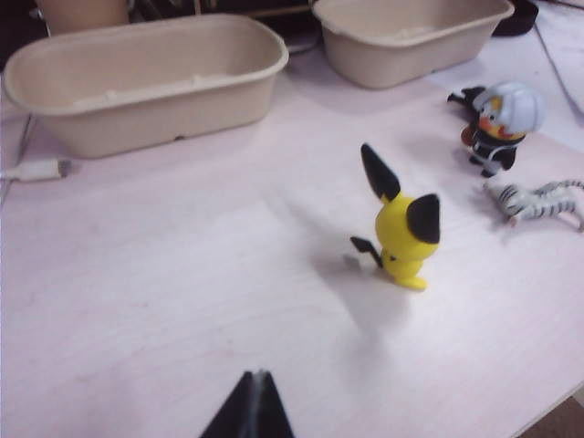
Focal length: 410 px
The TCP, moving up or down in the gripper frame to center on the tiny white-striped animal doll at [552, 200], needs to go 3 centimetres down.
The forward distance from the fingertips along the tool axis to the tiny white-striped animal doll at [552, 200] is 16 centimetres.
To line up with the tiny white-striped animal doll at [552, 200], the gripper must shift right.
